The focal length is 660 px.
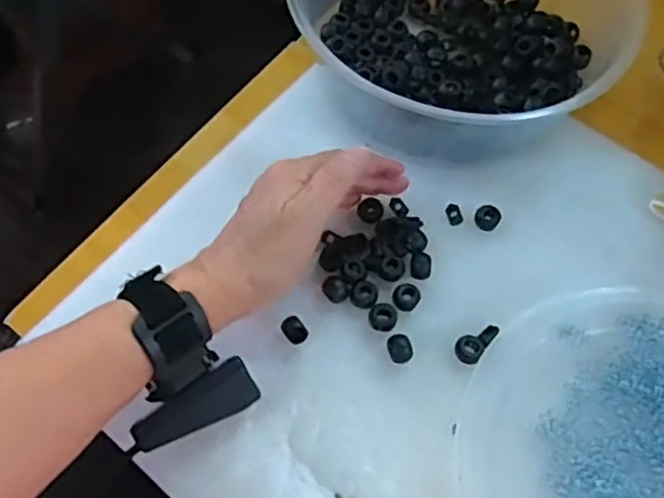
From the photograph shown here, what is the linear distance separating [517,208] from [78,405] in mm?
310

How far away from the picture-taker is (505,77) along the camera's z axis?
502mm

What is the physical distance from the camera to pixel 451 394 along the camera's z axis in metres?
0.42

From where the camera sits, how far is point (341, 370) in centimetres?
42.6

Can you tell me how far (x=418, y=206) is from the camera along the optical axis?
0.47 metres

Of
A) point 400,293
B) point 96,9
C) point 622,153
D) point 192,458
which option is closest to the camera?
point 192,458

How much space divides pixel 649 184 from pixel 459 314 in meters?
0.18

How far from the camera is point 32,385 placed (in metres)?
0.30

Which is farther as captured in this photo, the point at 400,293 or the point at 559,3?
the point at 559,3

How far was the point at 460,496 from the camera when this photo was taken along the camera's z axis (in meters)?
0.39

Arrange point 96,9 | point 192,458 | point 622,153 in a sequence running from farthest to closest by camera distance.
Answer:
1. point 96,9
2. point 622,153
3. point 192,458

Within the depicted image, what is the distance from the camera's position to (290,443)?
1.345 ft

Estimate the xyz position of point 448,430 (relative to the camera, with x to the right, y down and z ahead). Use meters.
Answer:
(0.072, 0.111, 0.409)

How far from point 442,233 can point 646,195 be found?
0.15 m

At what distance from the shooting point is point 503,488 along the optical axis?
39.5cm

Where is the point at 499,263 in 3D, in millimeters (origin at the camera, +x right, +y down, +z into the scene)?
(116, 9, 455)

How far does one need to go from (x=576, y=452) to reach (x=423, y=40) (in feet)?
1.06

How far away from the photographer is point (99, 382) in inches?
13.00

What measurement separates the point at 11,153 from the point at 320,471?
0.82m

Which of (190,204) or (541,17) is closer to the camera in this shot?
(190,204)

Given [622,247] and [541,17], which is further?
[541,17]

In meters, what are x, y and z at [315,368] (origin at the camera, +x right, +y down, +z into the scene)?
(-0.010, 0.076, 0.425)

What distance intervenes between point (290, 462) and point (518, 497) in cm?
13.6
